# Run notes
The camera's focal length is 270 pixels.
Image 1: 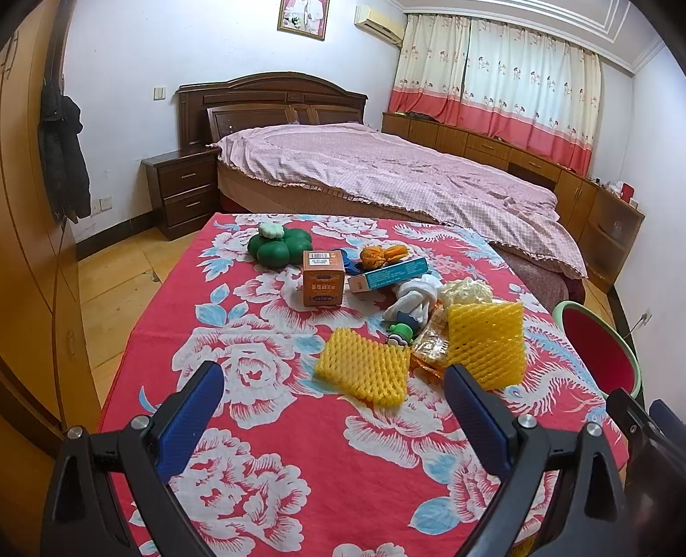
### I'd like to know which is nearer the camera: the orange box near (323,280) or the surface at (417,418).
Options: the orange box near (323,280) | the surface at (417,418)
the surface at (417,418)

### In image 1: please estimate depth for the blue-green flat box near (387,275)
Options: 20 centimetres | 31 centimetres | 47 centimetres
31 centimetres

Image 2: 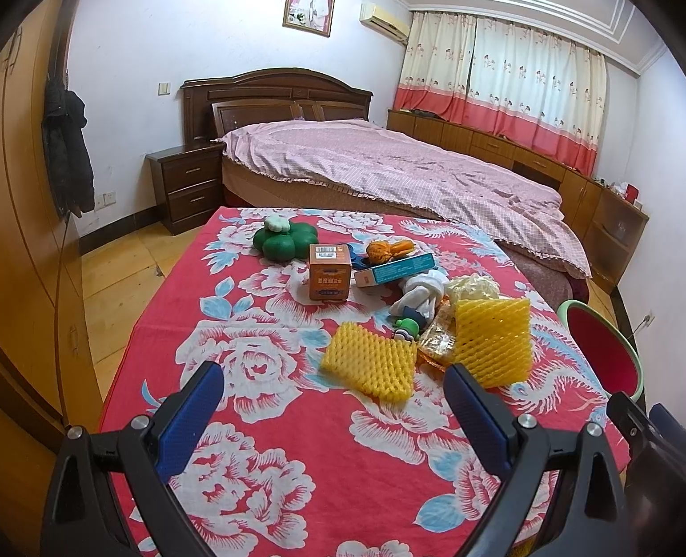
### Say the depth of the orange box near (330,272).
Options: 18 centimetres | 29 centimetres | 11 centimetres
29 centimetres

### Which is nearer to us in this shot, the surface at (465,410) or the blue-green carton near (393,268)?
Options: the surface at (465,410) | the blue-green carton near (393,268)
the surface at (465,410)

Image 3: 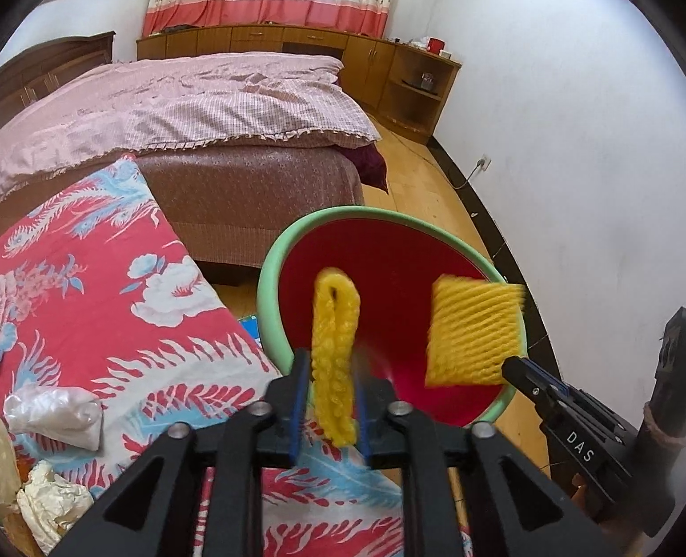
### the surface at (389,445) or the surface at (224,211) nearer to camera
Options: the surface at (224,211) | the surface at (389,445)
the surface at (389,445)

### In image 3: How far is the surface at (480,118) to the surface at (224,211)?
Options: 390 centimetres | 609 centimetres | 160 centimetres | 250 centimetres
160 centimetres

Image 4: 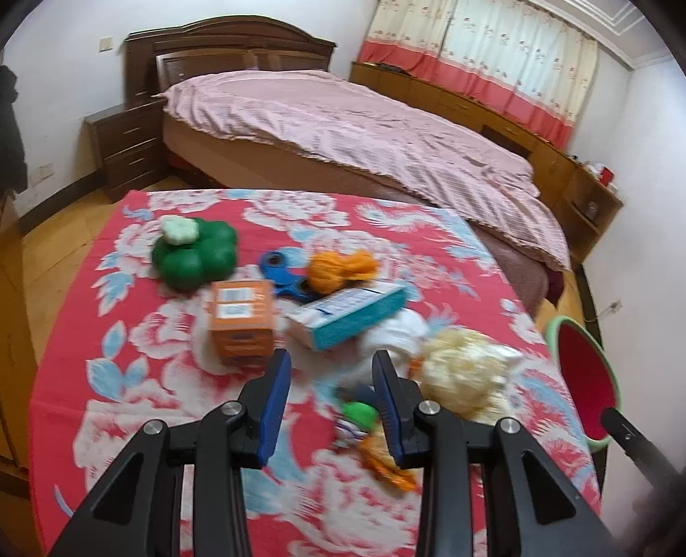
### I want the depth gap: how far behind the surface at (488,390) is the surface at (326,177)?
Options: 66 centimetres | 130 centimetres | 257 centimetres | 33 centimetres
66 centimetres

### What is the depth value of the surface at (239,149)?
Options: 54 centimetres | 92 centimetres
92 centimetres

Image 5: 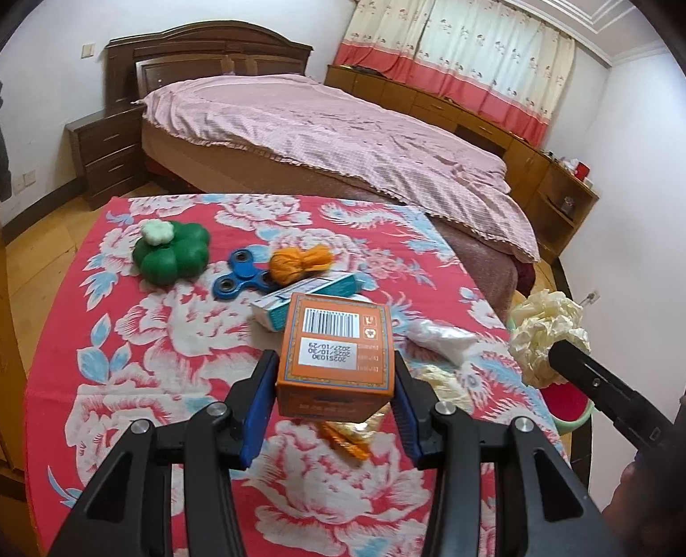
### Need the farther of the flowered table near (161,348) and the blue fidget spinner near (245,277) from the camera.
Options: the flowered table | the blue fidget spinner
the blue fidget spinner

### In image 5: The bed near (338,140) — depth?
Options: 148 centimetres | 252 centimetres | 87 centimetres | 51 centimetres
87 centimetres

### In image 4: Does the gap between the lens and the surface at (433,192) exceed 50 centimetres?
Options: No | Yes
Yes

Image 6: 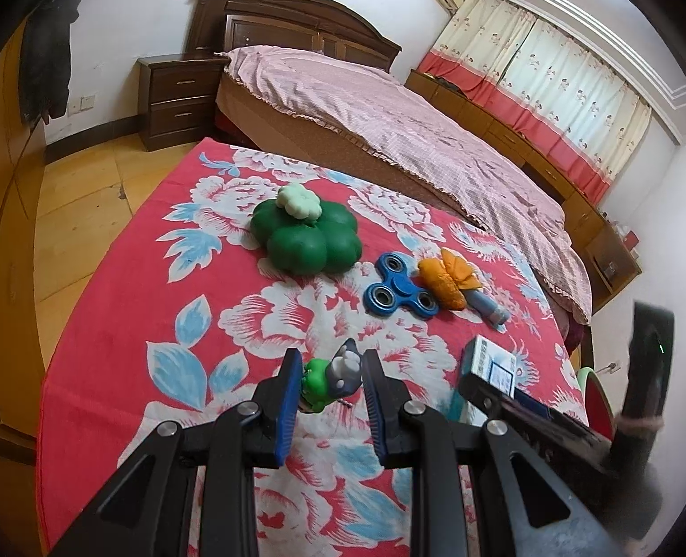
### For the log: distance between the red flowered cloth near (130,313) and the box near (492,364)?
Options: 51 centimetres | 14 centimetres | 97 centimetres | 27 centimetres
27 centimetres

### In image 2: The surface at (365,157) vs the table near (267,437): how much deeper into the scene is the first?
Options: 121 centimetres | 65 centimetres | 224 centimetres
121 centimetres

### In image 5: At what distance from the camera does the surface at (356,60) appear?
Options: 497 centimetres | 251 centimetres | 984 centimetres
251 centimetres

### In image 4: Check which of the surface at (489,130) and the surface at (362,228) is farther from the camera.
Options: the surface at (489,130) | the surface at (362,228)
the surface at (489,130)

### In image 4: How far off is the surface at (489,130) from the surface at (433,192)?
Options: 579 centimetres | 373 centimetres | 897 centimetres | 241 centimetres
241 centimetres

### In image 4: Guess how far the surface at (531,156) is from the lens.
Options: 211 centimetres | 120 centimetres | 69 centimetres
211 centimetres

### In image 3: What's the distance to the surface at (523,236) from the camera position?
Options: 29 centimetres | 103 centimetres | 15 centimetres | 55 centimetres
103 centimetres

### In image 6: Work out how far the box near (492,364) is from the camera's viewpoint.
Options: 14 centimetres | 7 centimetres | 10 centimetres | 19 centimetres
19 centimetres

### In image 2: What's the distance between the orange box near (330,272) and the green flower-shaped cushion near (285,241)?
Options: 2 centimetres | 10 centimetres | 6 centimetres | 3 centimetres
10 centimetres

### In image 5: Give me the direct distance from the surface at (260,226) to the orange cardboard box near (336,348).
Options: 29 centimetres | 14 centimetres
29 centimetres

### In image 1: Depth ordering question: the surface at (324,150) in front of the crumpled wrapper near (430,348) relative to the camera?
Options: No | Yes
No

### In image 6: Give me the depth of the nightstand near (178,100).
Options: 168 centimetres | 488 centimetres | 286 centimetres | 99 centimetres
99 centimetres

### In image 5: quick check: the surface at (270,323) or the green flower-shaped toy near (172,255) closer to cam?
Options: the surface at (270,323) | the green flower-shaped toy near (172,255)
the surface at (270,323)

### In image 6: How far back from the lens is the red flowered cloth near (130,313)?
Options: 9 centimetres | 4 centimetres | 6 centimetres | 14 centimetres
14 centimetres

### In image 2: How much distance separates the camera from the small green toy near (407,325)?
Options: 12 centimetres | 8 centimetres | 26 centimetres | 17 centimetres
26 centimetres

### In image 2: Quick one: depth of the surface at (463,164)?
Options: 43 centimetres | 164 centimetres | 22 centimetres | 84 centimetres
164 centimetres

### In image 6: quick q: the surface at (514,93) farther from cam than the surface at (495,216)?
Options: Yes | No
Yes

